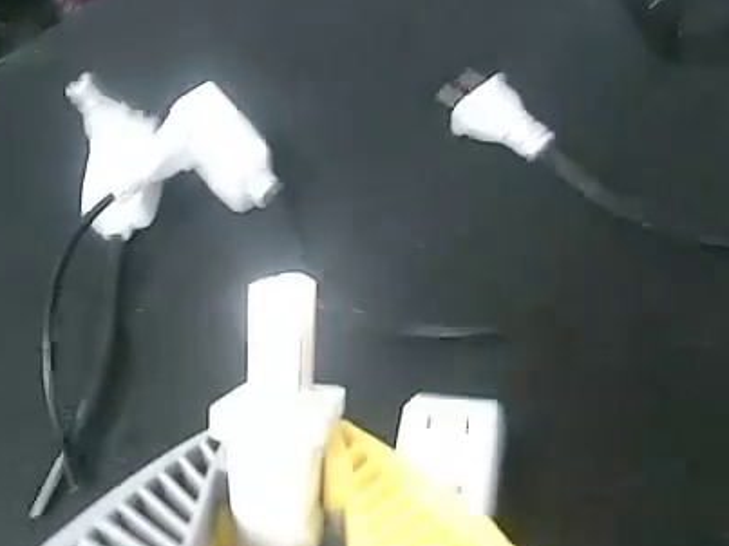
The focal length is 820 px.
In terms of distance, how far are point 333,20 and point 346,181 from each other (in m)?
0.114

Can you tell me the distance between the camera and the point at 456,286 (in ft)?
1.043

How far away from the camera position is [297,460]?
115mm

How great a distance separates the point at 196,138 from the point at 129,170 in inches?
1.29

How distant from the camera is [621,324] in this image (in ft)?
0.971

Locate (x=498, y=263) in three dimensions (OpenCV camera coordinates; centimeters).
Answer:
(5.1, -0.4, 32.1)

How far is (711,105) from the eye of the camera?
0.348m

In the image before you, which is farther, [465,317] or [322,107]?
[322,107]

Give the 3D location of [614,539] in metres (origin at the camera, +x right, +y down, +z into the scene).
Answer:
(0.075, 0.081, 0.253)

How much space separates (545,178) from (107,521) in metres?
0.273

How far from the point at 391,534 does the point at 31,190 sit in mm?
350

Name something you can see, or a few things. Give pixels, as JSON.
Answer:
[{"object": "plug", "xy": [281, 331]}]

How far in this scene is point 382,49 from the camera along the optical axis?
409mm

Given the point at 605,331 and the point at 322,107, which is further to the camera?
the point at 322,107

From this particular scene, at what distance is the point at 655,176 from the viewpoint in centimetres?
33.2

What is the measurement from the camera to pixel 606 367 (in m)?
0.287

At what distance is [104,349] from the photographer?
12.99 inches

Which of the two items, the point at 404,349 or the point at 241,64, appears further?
the point at 241,64
